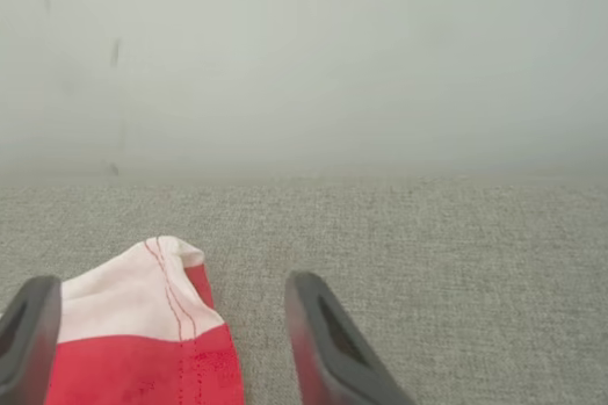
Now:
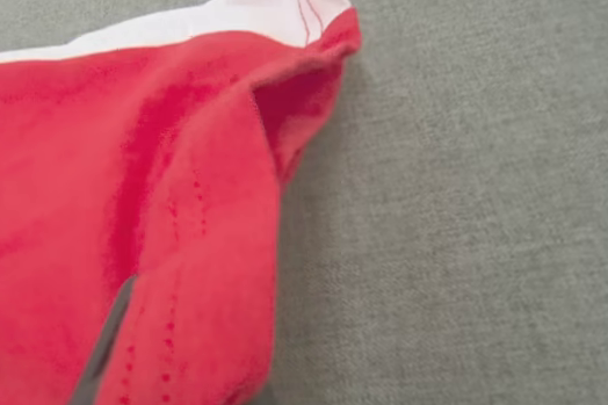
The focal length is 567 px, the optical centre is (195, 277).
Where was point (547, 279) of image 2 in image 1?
out of view
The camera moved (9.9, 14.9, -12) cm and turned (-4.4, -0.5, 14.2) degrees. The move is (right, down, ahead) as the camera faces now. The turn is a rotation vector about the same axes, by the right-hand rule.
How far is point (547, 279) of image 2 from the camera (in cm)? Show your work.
Same point in image 1: out of view, so can't triangulate
Depth by eye ≈ 12.3 cm
